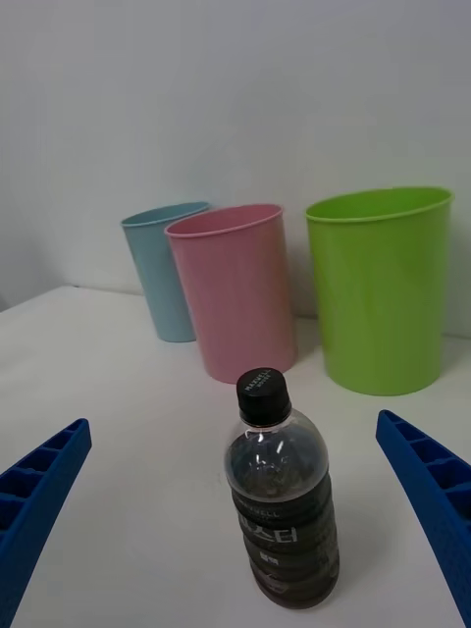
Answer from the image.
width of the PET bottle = 6 centimeters
